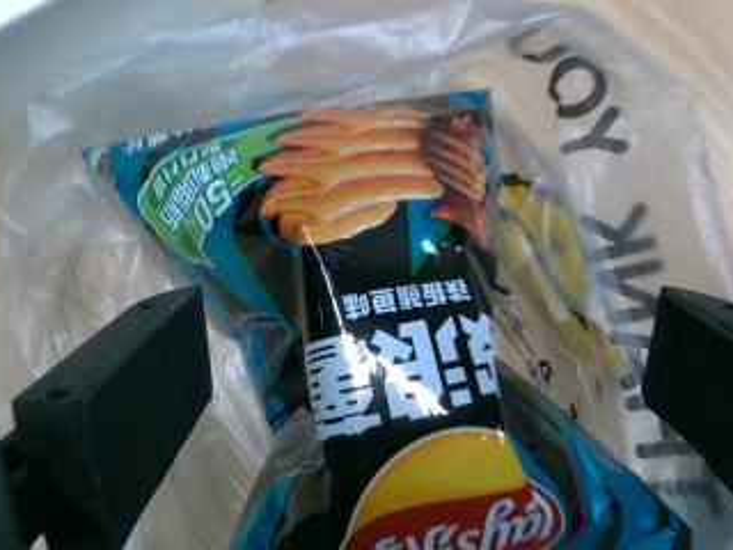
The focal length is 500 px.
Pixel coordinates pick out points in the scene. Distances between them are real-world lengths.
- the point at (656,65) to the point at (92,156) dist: 0.216 m
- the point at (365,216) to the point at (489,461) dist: 0.068 m
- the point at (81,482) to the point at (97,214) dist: 0.165 m
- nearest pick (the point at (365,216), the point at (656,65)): the point at (365,216)
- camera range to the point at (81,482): 0.062 m
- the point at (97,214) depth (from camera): 0.202 m
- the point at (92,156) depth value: 0.183 m
